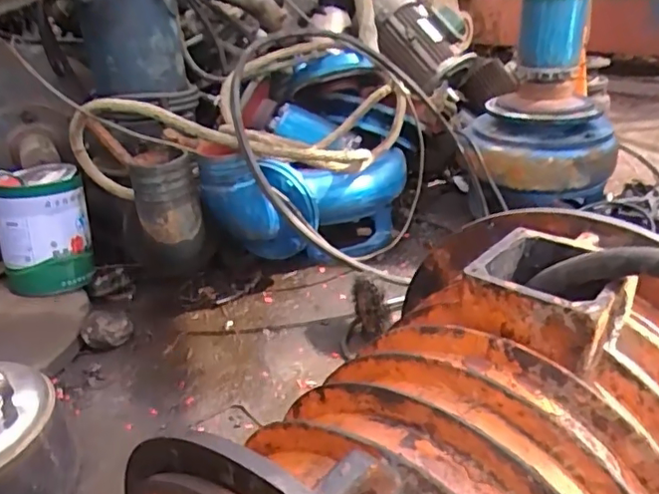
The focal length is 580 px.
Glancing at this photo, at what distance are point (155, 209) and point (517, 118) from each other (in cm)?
78.5

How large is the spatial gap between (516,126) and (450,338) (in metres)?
0.93

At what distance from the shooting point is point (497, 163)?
1.25 meters

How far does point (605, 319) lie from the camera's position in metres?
0.38

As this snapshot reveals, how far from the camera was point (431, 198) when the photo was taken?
1526 mm

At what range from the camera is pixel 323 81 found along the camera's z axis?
131.7 cm

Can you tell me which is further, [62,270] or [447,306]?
[62,270]

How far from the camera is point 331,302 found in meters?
1.11

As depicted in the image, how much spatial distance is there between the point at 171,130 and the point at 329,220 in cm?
36.0

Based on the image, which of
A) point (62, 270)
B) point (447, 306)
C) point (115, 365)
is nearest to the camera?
point (447, 306)

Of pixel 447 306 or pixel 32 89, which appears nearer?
pixel 447 306

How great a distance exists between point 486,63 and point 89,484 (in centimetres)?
149.0

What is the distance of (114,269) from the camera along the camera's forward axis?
4.067 feet

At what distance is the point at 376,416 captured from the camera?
0.38 metres

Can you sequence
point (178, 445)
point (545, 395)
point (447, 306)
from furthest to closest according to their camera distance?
point (447, 306)
point (545, 395)
point (178, 445)

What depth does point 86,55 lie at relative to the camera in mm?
1334

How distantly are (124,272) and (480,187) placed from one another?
0.81 metres

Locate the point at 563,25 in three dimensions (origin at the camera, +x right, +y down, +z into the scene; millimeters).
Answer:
(457, -432, 1122)

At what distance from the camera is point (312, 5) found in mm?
1536

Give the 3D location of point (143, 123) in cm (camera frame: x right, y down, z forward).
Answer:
(-36.1, -24.1, 111.9)

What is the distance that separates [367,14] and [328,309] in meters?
0.67

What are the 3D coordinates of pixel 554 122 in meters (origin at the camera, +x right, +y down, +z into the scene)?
(0.479, -0.265, 1.221)

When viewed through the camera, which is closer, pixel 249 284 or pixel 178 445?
pixel 178 445
